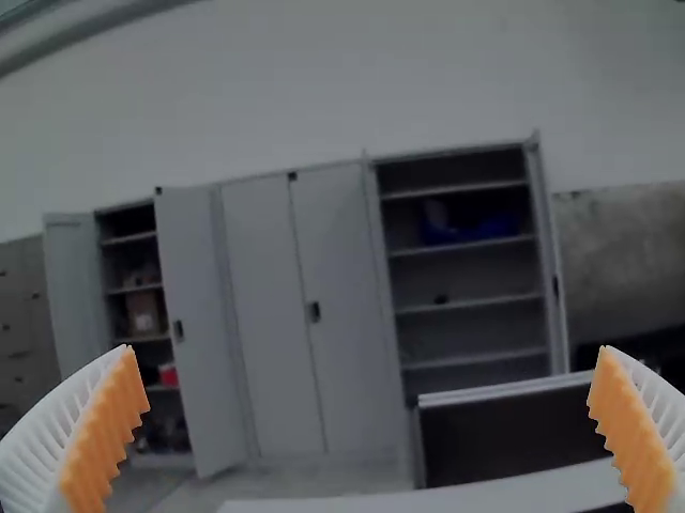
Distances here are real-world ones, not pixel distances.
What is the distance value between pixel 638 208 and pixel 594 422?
269.9 centimetres

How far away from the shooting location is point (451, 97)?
3.823 meters

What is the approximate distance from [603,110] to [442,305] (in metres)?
1.803

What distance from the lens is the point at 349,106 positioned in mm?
3850

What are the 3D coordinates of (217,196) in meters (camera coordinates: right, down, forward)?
(-1.002, -0.457, 3.667)

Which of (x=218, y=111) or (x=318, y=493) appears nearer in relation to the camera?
(x=318, y=493)

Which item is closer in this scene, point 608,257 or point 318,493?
point 318,493

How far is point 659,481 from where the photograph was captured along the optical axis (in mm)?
86

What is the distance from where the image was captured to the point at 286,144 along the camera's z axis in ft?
12.693

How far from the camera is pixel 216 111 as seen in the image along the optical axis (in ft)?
12.746

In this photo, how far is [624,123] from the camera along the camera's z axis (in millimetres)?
3762

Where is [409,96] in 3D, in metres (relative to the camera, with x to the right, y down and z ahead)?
(0.241, -1.148, 3.835)

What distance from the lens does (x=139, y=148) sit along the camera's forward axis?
3.914m

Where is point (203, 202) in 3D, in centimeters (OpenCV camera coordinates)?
(-107.3, -40.8, 358.7)

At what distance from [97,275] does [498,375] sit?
9.222 ft

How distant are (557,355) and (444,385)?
77.5 centimetres

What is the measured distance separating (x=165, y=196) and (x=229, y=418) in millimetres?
1441

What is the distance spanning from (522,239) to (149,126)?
8.943 feet

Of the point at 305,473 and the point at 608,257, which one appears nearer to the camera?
the point at 305,473

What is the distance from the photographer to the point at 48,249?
334.0 cm

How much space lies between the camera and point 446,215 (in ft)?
12.473
